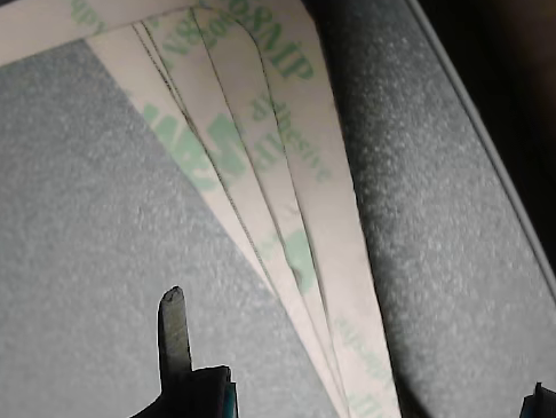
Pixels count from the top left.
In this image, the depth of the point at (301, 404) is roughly 8.1 inches.
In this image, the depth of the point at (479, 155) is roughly 6.9 inches.
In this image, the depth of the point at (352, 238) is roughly 5.9 inches.
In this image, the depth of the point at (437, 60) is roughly 6.6 inches.
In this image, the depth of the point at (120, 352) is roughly 7.9 inches.
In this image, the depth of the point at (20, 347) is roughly 8.0 inches.
